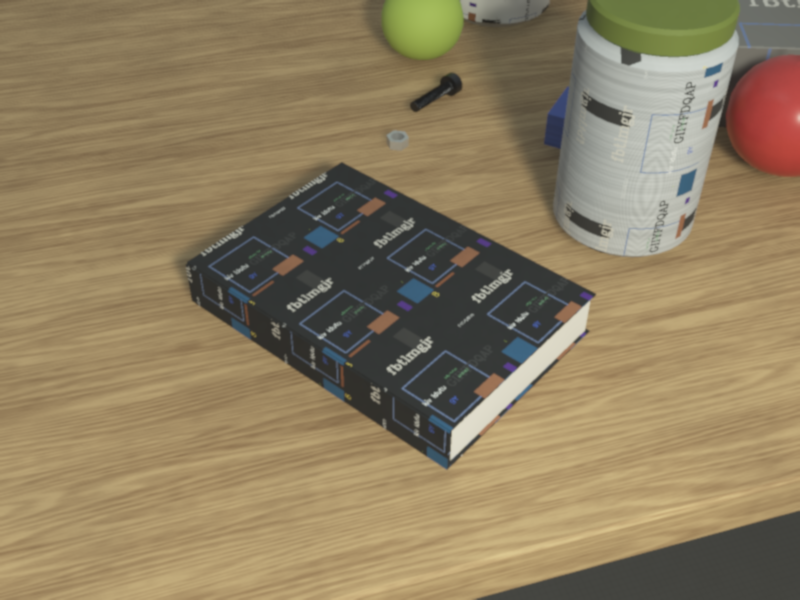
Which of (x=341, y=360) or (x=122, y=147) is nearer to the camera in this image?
(x=341, y=360)

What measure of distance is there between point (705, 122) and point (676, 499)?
0.655 feet

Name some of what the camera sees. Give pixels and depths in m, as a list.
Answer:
- book (393, 308): 0.534 m
- bolt (445, 88): 0.725 m

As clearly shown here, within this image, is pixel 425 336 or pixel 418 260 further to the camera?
pixel 418 260

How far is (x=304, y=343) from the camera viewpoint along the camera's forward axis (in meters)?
0.520

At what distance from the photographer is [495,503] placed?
1.573ft

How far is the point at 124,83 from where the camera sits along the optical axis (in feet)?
2.443

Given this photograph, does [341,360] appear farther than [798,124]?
No

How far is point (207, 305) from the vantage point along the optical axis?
56.8 centimetres

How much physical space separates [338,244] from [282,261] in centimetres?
3.3

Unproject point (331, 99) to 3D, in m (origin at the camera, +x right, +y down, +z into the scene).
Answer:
(-0.048, -0.140, 0.732)

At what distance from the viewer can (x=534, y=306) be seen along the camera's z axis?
53.6cm

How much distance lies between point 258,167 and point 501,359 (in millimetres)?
243

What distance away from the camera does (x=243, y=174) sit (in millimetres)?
665

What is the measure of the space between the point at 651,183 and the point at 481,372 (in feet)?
0.497

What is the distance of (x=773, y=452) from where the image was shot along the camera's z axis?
503mm

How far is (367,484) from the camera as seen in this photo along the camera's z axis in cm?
48.7

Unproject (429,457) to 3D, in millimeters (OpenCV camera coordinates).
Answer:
(14, 75, 498)
